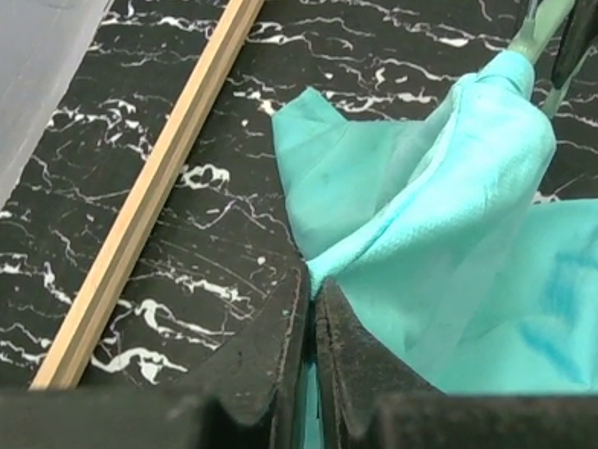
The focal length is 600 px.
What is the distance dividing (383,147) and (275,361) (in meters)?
0.436

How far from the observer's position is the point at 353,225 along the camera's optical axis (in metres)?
0.477

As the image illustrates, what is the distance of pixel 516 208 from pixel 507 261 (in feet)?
0.970

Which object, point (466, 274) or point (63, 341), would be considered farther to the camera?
point (63, 341)

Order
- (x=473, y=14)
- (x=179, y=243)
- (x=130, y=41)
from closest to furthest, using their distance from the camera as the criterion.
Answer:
1. (x=179, y=243)
2. (x=473, y=14)
3. (x=130, y=41)

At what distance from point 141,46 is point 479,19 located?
0.336 metres

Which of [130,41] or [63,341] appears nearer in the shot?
[63,341]

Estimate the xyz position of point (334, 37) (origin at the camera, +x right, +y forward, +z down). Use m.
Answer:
(0.035, 0.576, -0.181)

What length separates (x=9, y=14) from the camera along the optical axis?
21.40 inches

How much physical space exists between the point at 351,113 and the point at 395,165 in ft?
0.282

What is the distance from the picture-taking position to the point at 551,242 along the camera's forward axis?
17.88 inches

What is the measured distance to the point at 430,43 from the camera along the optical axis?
0.556 metres

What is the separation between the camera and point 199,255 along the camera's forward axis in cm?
51.1

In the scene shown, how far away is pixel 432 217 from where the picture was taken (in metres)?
0.163

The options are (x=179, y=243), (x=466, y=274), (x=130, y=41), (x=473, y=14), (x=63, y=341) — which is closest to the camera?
(x=466, y=274)

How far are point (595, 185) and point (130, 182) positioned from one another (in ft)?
1.321

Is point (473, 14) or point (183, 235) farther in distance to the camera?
point (473, 14)

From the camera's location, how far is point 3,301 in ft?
1.722

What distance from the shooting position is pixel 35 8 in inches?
22.40

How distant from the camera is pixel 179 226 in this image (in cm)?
52.5

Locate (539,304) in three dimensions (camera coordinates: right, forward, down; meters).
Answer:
(0.177, 0.434, 0.059)

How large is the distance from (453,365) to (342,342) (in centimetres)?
34.8

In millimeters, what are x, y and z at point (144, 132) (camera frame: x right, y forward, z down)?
(-146, 569, -87)
